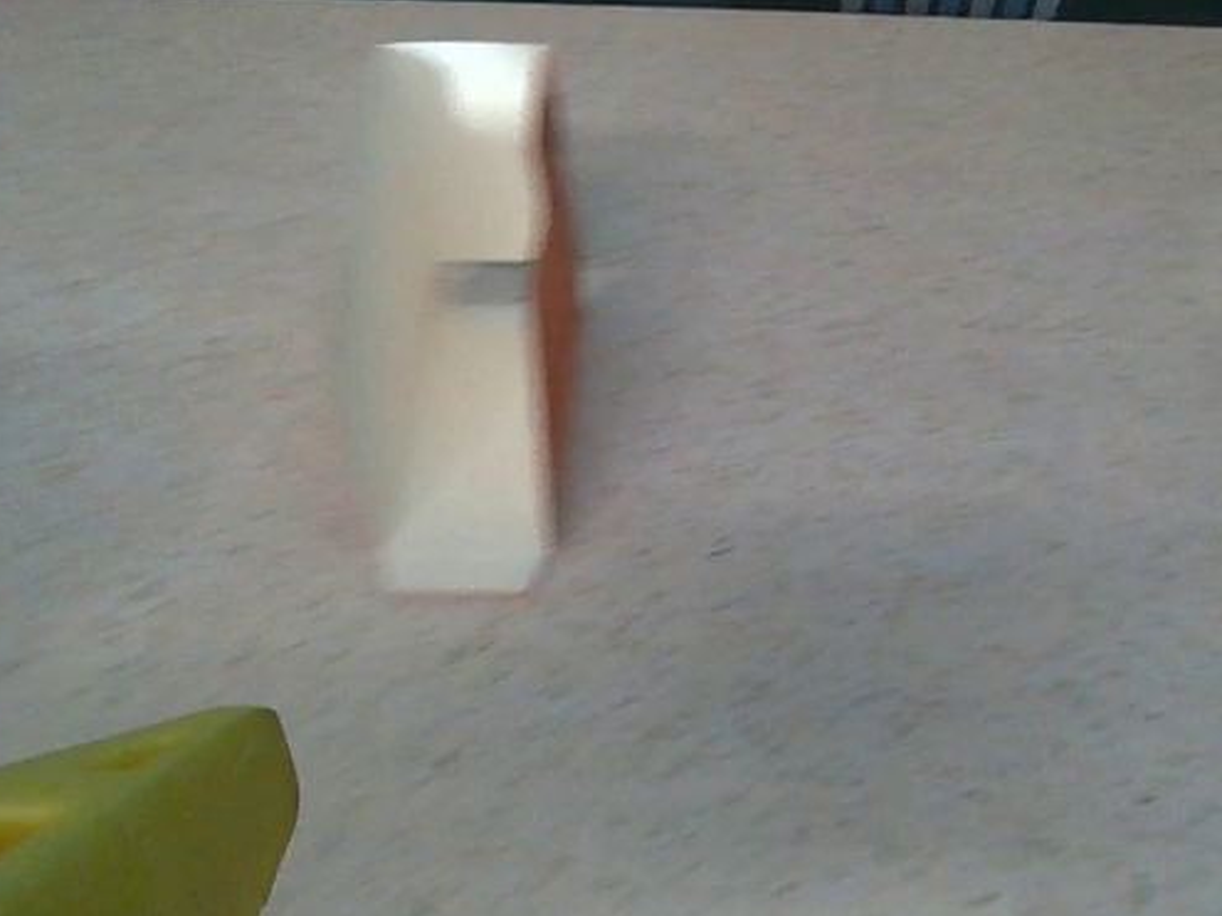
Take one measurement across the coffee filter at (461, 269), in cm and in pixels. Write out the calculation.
Actual size: about 16.9 cm
Endpoints: (461, 43), (461, 593)
Size in the image = 593 - 43 = 550 px
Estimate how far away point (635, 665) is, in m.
0.29
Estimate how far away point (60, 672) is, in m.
0.28
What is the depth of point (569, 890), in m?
0.25
